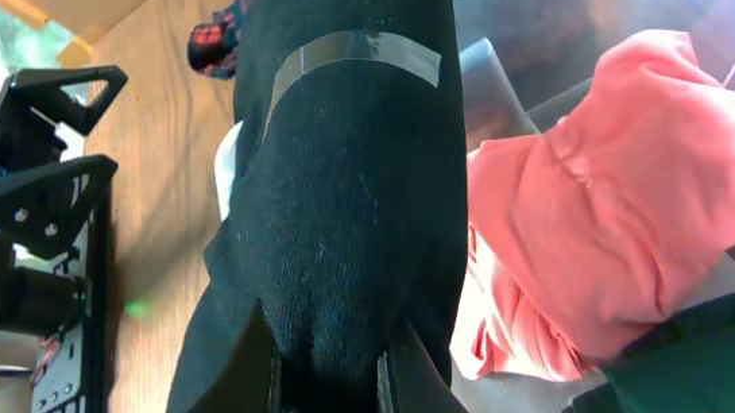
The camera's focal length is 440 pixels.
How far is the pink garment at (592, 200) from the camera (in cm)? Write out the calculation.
True size ≈ 11.7 cm
Edges: (543, 133), (673, 312)
Size in the image = √((673 − 543)² + (312 − 133)²) = 221 px
Distance from the camera = focal length × true size ÷ size in the image = 440 × 11.7 ÷ 221 = 23.3 cm
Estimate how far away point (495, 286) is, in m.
0.248
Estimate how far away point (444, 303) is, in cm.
9.2
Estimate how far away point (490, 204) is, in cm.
26.3
